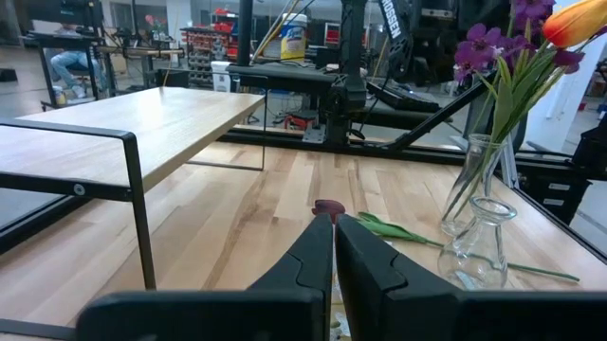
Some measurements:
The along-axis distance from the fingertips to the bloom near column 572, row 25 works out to 19.3 centimetres.
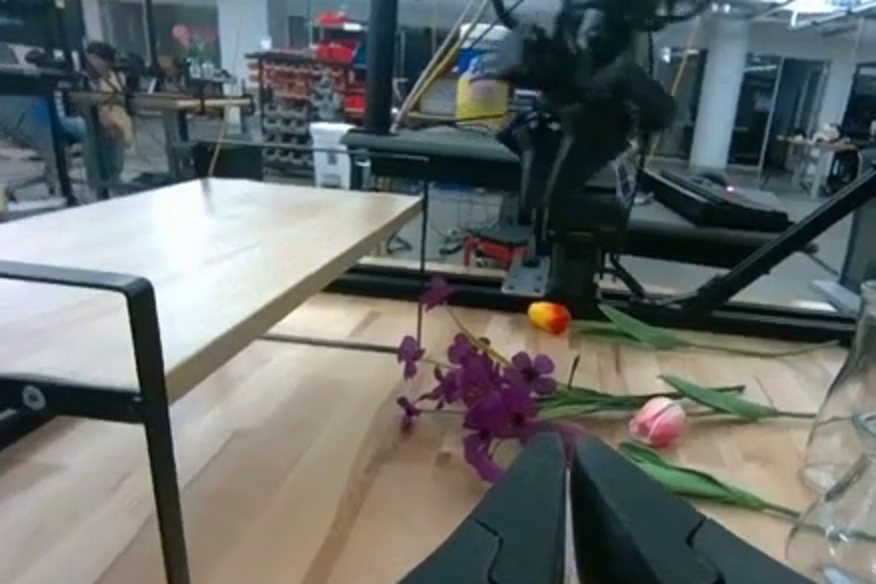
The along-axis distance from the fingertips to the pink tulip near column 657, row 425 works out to 33.3 centimetres.
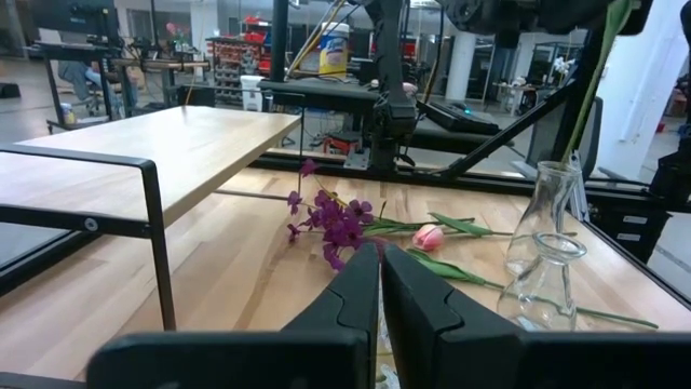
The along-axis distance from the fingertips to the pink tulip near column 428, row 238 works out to 33.4 centimetres.
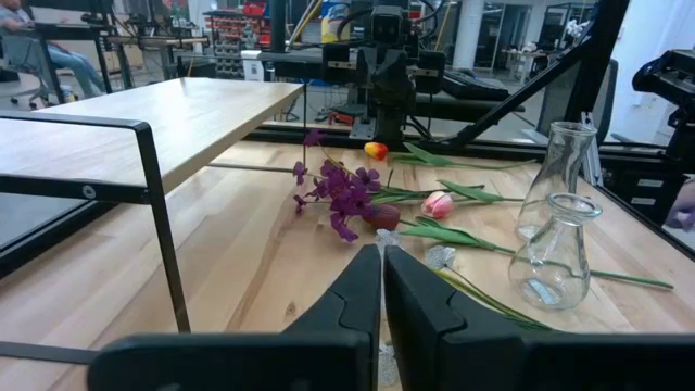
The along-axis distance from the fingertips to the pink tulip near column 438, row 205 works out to 34.4 centimetres.
